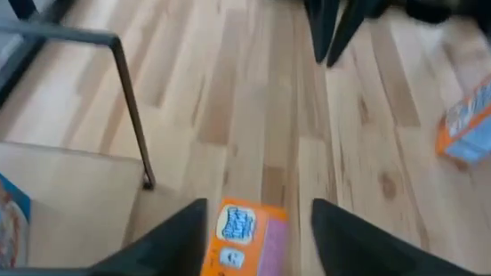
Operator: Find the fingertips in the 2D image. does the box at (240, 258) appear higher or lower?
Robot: lower
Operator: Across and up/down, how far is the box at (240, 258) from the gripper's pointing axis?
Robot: left 0.9 cm and down 5.1 cm
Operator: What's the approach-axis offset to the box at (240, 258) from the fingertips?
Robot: 3.8 cm
